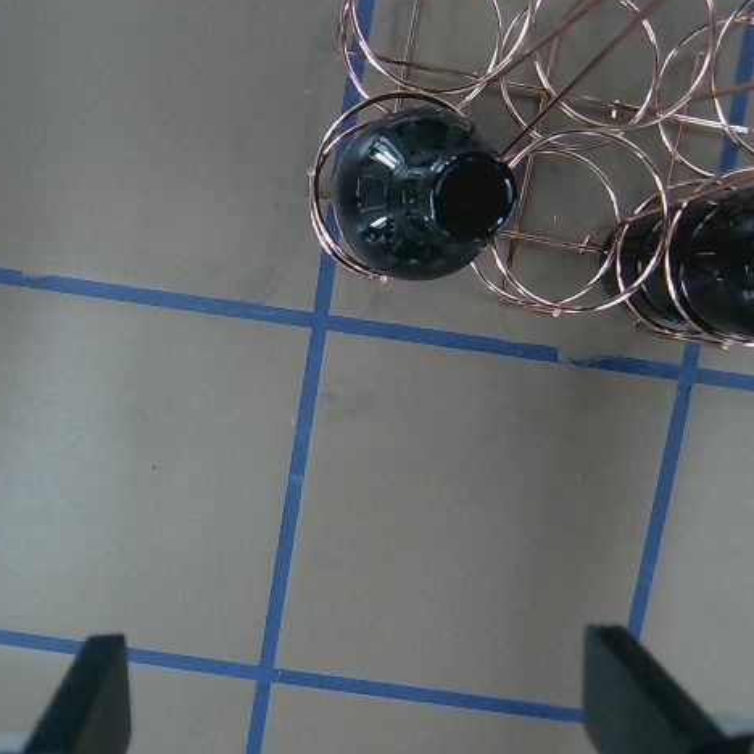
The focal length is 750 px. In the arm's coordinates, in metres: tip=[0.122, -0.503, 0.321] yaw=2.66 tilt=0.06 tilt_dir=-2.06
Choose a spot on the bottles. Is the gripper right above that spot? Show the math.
Bottles: pixel (421, 203)
Going straight down, the gripper lands at: (315, 434)
Gap right in the picture ≈ 0.029 m
Gap up in the picture ≈ 0.104 m
Picture right, in the arm's axes = (cos(yaw), sin(yaw)) = (cos(2.66), sin(2.66)) = (-0.886, 0.463)
Picture up, in the arm's axes = (-sin(yaw), cos(yaw)) = (-0.463, -0.886)
Move = gap right × picture right + gap up × picture up = 0.029 × (-0.886, 0.463) + 0.104 × (-0.463, -0.886) = (-0.074, -0.079) m
Target = tip + move = (0.122, -0.503) + (-0.074, -0.079) = (0.048, -0.582) m
Length of the move = √((-0.074)² + (-0.079)²) = 0.108 m
Lined up (within 0.02 m)? 0.108 ≥ 0.02, so no
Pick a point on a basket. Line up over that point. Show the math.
Basket: pixel (551, 65)
Going straight down, the gripper lands at: (315, 434)
Gap right in the picture ≈ 0.149 m
Gap up in the picture ≈ 0.226 m
Picture right, in the arm's axes = (cos(yaw), sin(yaw)) = (cos(2.66), sin(2.66)) = (-0.886, 0.463)
Picture up, in the arm's axes = (-sin(yaw), cos(yaw)) = (-0.463, -0.886)
Move = gap right × picture right + gap up × picture up = 0.149 × (-0.886, 0.463) + 0.226 × (-0.463, -0.886) = (-0.237, -0.131) m
Target = tip + move = (0.122, -0.503) + (-0.237, -0.131) = (-0.115, -0.634) m
Length of the move = √((-0.237)² + (-0.131)²) = 0.271 m
Lined up already (within 0.02 m)? 0.271 ≥ 0.02, so no
